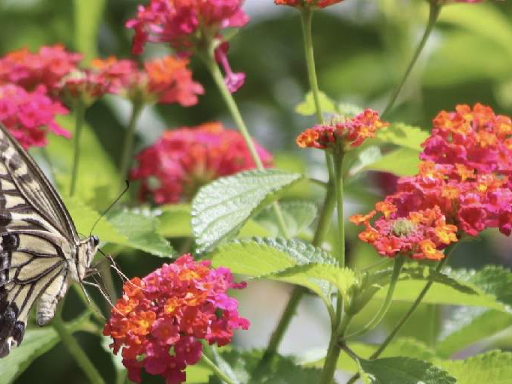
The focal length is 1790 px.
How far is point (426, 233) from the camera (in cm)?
38.8
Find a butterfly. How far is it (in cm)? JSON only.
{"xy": [8, 229], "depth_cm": 45.7}
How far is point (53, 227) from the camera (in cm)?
47.0
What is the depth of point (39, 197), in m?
0.46
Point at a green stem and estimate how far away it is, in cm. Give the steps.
Pixel: (238, 121)
Edge pixels: (208, 49), (286, 236)
Span in the image = sqrt((286 - 208)**2 + (236 - 49)**2) = 203 px
Actual span ~ 5.2 cm
Depth = focal length * actual span / span in the image = 1790 * 5.2 / 203 = 45.9 cm
